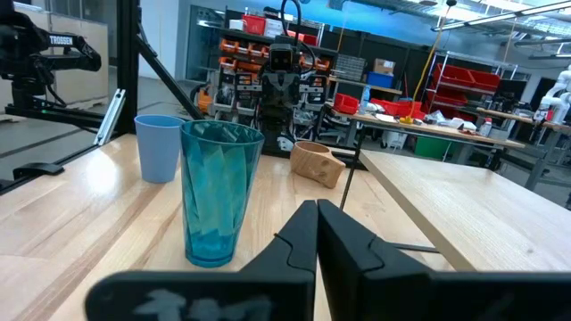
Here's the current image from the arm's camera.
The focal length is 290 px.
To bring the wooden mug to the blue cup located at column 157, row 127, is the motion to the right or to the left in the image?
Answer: Left
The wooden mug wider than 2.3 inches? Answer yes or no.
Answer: Yes
